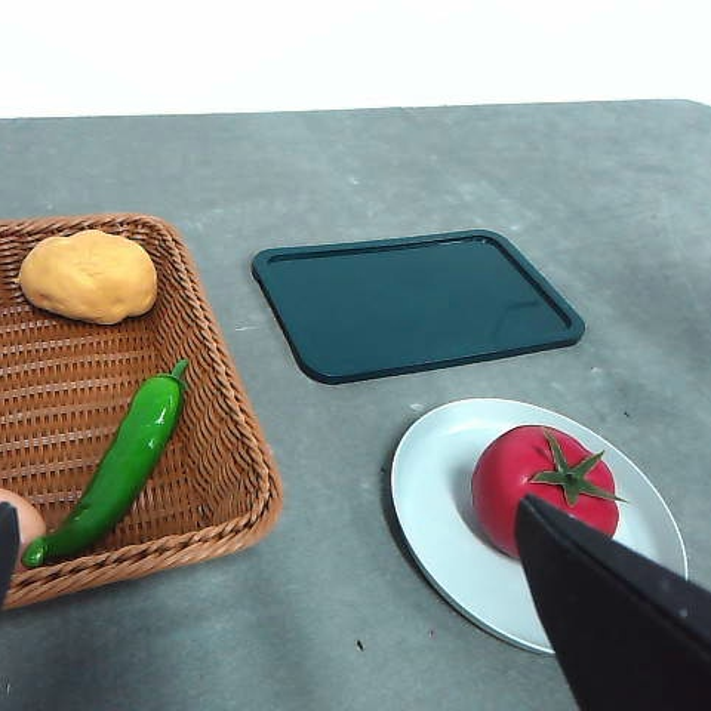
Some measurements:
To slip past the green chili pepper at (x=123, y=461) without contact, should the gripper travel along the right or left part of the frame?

right

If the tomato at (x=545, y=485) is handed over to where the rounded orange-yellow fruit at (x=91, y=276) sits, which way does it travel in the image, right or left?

left

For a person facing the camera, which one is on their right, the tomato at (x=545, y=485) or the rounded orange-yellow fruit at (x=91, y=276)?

the rounded orange-yellow fruit

